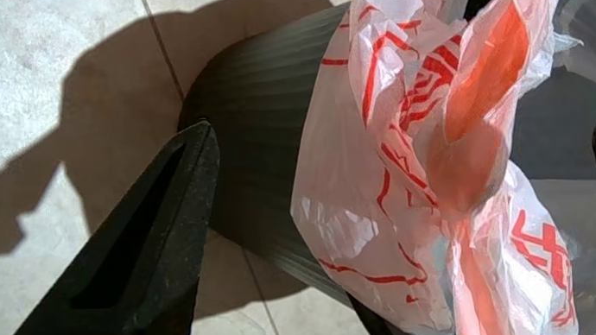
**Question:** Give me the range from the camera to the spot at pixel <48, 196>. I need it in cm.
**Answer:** 44.3 cm

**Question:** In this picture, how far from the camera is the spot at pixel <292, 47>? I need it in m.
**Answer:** 0.361 m

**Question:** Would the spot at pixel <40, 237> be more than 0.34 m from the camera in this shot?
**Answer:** yes

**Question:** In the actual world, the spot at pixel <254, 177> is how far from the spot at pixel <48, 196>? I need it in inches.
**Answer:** 6.7 in

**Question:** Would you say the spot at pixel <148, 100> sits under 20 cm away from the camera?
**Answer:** no

